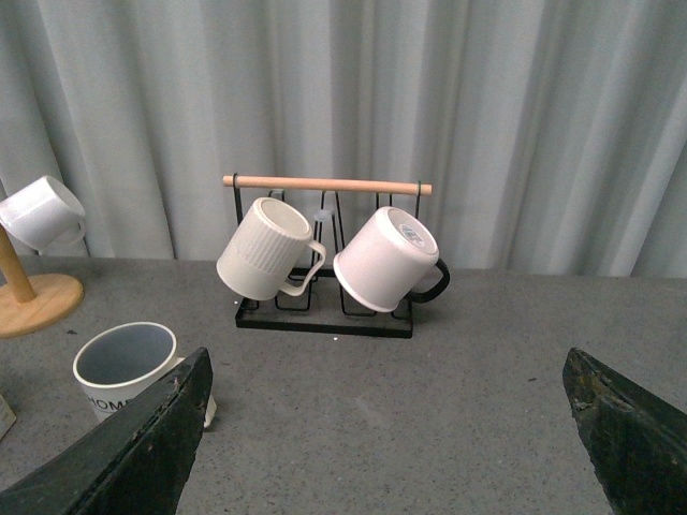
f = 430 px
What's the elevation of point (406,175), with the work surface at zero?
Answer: roughly 15.1cm
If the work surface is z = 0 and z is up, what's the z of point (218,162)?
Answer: roughly 16.8cm
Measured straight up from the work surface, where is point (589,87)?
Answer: roughly 27.7cm
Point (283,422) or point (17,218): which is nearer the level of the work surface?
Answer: point (283,422)
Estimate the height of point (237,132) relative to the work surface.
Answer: roughly 21.0cm
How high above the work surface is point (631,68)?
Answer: roughly 30.1cm
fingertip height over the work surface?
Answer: roughly 28.1cm
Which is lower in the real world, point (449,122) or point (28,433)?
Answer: point (28,433)
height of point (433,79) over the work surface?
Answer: roughly 28.1cm
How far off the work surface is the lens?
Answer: roughly 35.0cm
